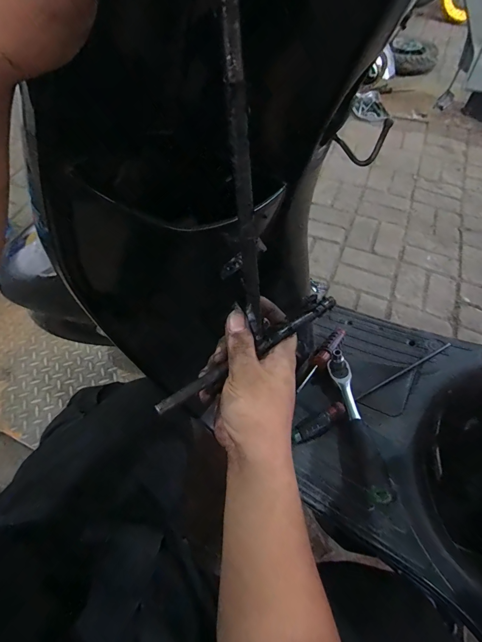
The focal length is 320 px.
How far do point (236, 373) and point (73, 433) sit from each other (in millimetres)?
397

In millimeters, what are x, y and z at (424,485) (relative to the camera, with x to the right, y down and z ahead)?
(266, 238, 469)

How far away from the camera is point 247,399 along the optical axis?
25.0 cm

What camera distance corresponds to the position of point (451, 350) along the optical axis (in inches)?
24.23

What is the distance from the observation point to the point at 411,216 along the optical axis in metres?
1.39

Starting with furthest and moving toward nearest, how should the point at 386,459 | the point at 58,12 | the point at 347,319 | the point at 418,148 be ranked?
1. the point at 418,148
2. the point at 347,319
3. the point at 386,459
4. the point at 58,12

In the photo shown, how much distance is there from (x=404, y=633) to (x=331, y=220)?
4.134 ft

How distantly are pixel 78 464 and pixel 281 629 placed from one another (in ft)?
1.18

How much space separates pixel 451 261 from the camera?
47.94 inches

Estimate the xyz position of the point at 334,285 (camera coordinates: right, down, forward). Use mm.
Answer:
(332, -127, 1144)

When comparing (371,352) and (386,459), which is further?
(371,352)

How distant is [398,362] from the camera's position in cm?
61.6

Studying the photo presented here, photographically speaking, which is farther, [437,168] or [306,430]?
[437,168]

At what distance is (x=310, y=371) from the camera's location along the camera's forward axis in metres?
0.62

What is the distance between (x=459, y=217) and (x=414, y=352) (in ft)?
3.48

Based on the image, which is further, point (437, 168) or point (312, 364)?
point (437, 168)

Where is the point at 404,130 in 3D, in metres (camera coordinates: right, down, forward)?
(0.874, -1.022, 1.737)

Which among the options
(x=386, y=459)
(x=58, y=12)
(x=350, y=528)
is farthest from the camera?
(x=386, y=459)

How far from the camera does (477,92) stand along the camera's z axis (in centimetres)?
165.6

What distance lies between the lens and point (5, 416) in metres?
0.88

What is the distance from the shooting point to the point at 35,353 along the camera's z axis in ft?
3.25

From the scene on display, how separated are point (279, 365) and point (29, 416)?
2.927ft

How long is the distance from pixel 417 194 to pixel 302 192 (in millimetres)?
1417
